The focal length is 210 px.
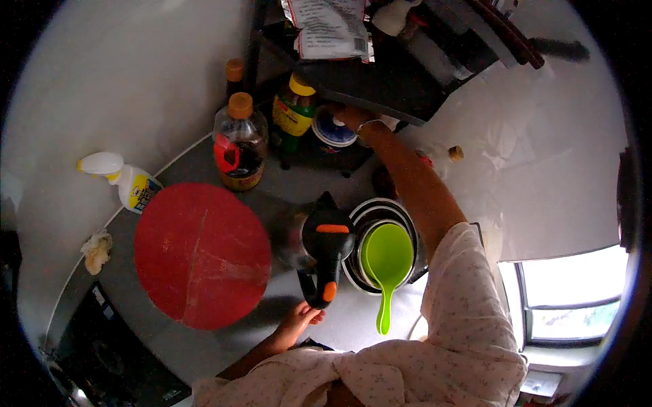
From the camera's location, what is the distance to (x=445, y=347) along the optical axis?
148 mm

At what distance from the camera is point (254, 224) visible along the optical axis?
0.382 m

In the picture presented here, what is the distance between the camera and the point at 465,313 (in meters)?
0.157

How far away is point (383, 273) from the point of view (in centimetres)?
53.4

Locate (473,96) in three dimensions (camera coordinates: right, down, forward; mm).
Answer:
(697, -463, 650)

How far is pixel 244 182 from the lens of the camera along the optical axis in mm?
436

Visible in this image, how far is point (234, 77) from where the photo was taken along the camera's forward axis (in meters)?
0.324

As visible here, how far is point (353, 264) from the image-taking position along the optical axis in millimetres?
497

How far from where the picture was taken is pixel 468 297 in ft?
0.543

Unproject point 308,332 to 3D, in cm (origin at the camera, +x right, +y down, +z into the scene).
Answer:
(-2.4, 36.4, 49.5)

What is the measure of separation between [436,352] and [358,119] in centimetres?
38.9

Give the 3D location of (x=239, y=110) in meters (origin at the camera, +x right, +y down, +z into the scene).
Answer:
(-0.107, -0.123, 0.255)

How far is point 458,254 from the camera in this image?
20.5cm
